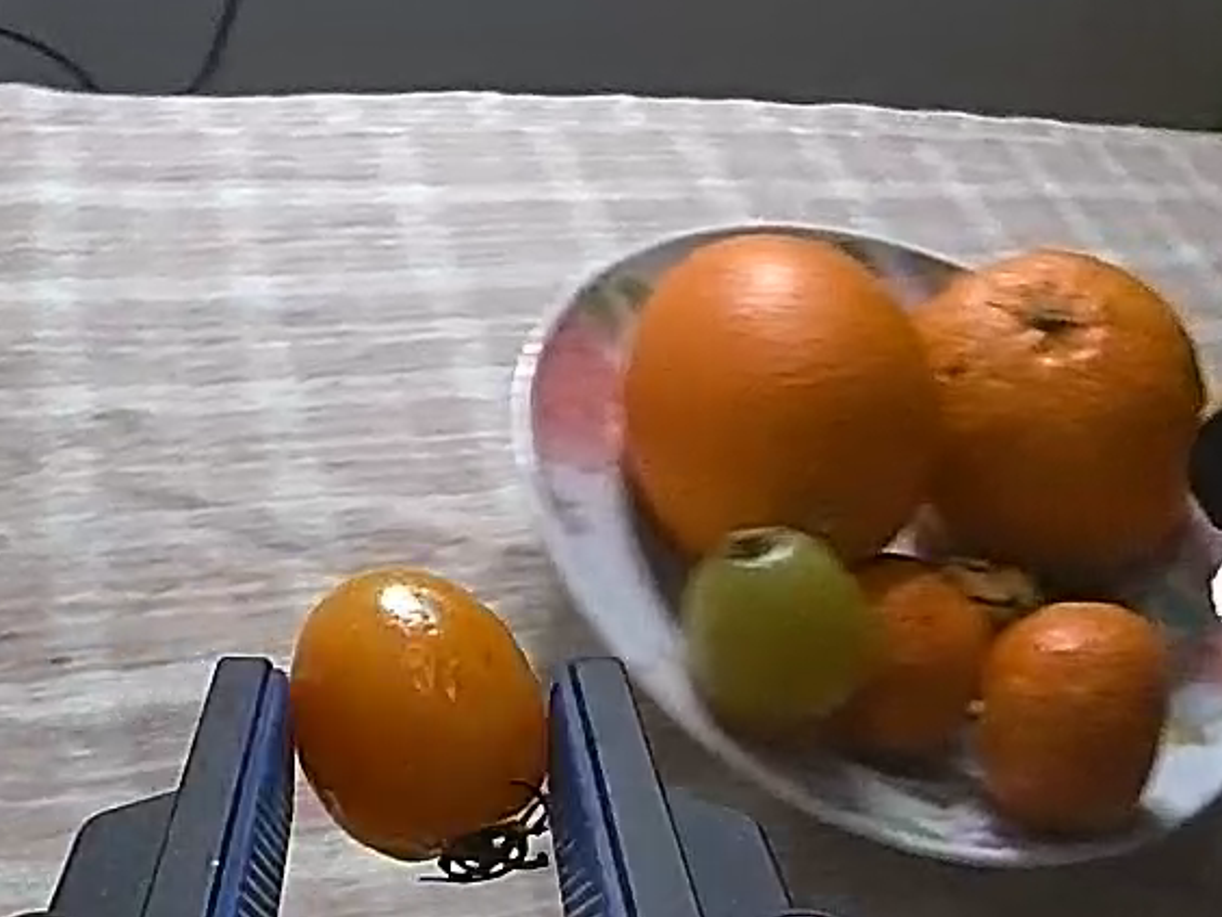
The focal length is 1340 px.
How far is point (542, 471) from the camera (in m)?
0.252
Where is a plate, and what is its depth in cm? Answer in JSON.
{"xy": [620, 573], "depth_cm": 24.7}
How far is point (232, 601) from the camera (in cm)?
26.0
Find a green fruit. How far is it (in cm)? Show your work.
Pixel: (776, 612)
Edges: (766, 531), (791, 731)
Size in the image = √((791 − 766)² + (731 − 531)²) = 202 px
Actual size ≈ 3.4 cm
Depth = focal length × actual size / size in the image = 1340 × 3.4 / 202 = 22.6 cm
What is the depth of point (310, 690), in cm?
12.3
